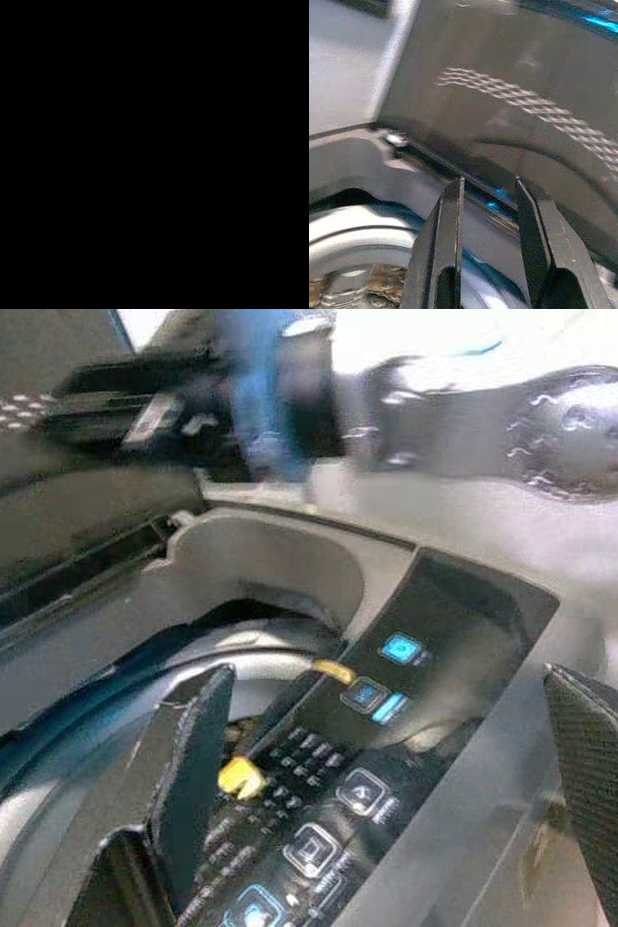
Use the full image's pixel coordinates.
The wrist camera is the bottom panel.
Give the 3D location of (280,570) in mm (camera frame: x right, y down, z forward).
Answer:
(-26, -43, 475)

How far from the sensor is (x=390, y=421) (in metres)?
0.178

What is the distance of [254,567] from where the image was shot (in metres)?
0.498

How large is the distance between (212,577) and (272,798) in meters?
0.319

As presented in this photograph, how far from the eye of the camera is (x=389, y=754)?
23.8 cm

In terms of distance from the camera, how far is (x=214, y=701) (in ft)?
0.313

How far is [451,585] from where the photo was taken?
0.329 meters

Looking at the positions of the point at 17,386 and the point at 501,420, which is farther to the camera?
the point at 17,386

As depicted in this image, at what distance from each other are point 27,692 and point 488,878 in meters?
0.393

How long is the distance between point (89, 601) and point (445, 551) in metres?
0.314

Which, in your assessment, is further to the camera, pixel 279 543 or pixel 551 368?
pixel 279 543

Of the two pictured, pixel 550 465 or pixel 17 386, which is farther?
pixel 17 386

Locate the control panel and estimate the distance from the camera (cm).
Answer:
(383,734), 24.6 cm

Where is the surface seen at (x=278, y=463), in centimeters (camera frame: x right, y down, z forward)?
(-1.1, -5.8, 19.3)

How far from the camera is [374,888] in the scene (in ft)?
0.665

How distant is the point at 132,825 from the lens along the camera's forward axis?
66 millimetres

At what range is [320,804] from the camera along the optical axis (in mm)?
224

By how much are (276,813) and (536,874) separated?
16.1 centimetres
